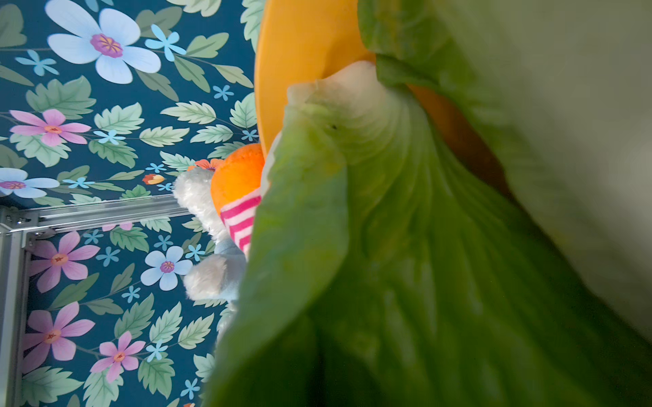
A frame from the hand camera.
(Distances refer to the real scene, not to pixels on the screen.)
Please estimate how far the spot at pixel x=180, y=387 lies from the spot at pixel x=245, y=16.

Estimated: 57.7 centimeters.

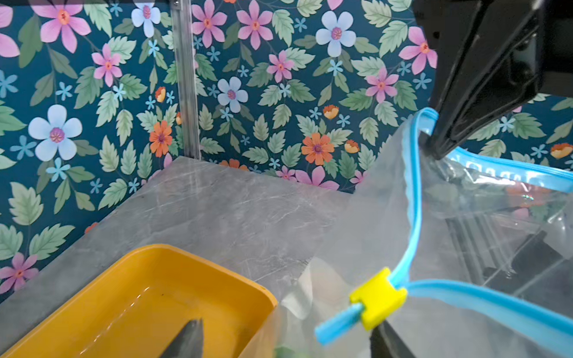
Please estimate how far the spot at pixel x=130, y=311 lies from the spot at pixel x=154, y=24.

Estimated: 52.7 centimeters.

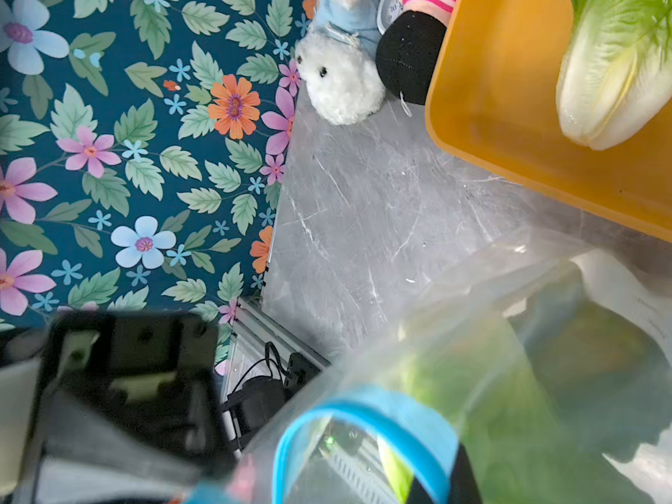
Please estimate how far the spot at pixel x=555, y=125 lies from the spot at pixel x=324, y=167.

Estimated: 39.7 centimeters.

